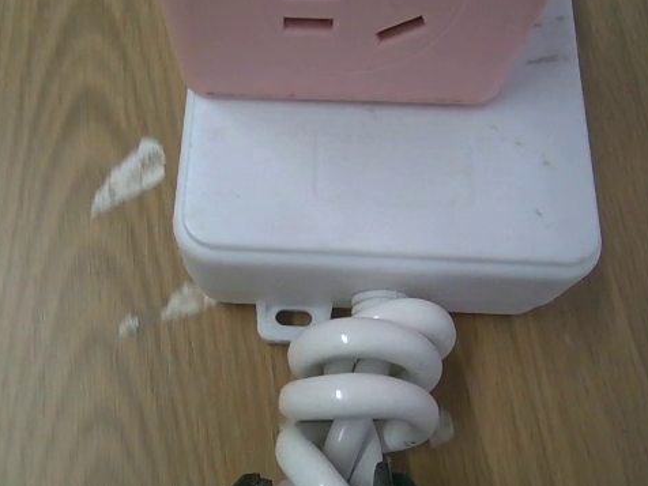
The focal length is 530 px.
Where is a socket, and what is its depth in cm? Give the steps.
Location: (422, 48)
Endpoints: (174, 49), (520, 49)
Apparent size = 520 - 174 = 346 px
Real size: about 5.5 cm
Distance from the camera = focal length * real size / apparent size = 530 * 5.5 / 346 = 8.4 cm
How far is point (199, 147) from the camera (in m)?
0.095
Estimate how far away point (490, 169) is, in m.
0.096
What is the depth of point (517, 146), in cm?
9.7
